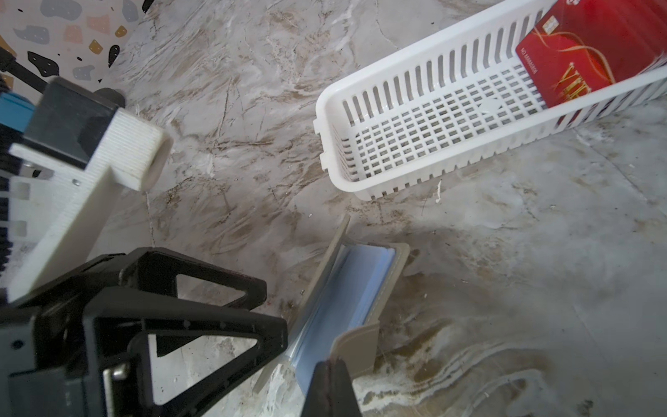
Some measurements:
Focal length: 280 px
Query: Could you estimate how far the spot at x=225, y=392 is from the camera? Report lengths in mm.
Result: 122 millimetres
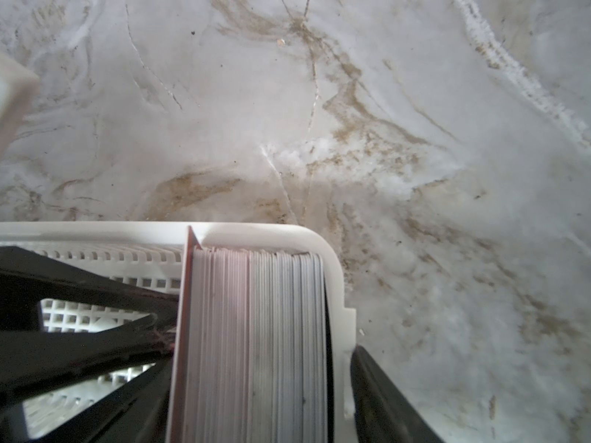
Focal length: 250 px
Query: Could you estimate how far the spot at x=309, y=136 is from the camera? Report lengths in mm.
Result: 147 millimetres
